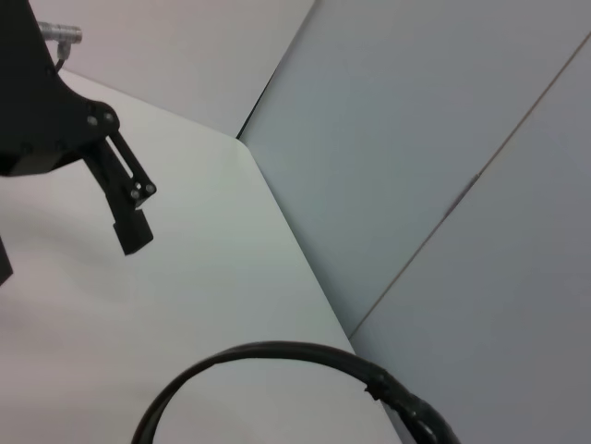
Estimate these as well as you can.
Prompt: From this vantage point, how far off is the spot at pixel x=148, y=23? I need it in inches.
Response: 28.3

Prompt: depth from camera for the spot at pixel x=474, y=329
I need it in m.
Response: 0.466

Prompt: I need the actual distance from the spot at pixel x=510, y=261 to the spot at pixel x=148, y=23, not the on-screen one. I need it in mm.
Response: 533

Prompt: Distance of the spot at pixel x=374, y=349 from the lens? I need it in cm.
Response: 55.2

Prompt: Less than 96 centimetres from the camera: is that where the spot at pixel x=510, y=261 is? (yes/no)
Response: Yes.

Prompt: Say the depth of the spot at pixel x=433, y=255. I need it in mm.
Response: 518

